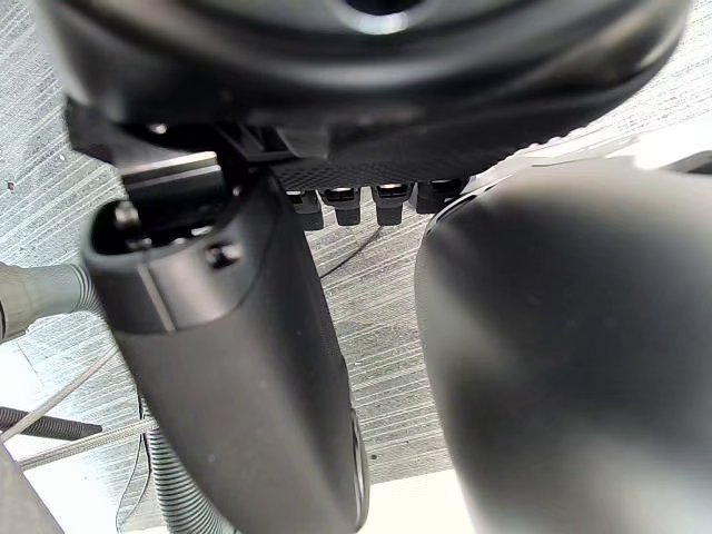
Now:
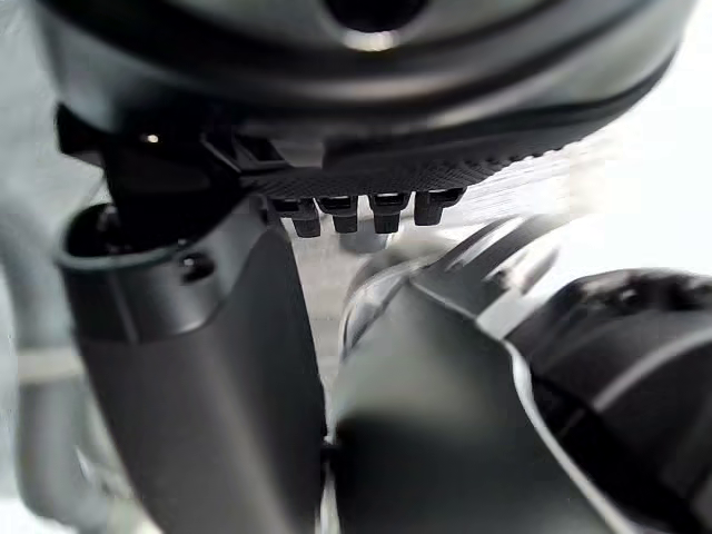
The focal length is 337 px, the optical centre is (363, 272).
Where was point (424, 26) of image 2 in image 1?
moved
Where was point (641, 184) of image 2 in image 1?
[695, 105]
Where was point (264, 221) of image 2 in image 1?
on the gripper
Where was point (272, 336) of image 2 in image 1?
on the gripper
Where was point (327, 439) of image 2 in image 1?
on the gripper
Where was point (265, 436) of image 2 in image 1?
on the gripper
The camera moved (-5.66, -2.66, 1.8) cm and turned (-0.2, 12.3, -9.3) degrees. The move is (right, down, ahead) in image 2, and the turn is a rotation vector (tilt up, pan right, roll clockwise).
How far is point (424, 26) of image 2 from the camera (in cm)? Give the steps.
Match in image 1: it moved, so can't triangulate
Estimated depth: about 4.3 cm
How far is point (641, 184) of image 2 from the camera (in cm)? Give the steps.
Match in image 1: (695, 105)
Lens distortion: too large to triangulate
Estimated depth: about 56.4 cm
